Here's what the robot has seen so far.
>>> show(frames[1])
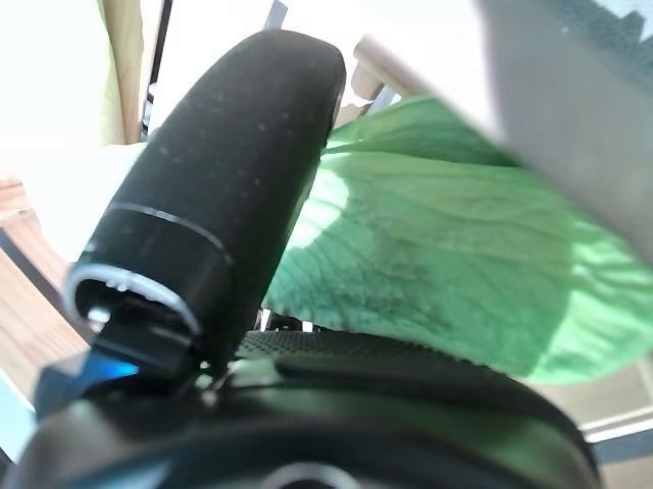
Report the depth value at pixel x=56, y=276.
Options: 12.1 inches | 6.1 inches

12.1 inches

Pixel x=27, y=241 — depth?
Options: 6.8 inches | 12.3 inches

12.3 inches

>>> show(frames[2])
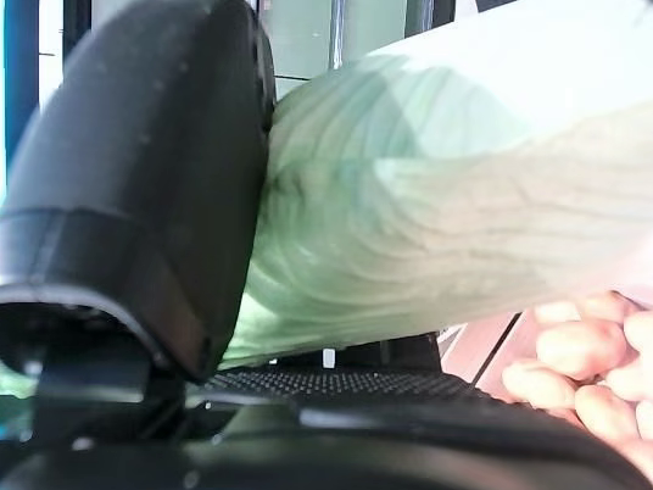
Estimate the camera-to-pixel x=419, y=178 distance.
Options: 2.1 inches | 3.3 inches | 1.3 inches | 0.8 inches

3.3 inches

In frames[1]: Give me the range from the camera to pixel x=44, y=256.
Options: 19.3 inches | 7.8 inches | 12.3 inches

12.3 inches

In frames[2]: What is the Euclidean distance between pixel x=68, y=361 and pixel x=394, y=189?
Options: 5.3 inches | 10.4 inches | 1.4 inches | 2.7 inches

2.7 inches

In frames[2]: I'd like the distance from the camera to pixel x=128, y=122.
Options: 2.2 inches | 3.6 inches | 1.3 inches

2.2 inches

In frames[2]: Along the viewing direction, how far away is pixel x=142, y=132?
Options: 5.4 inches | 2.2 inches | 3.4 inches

2.2 inches

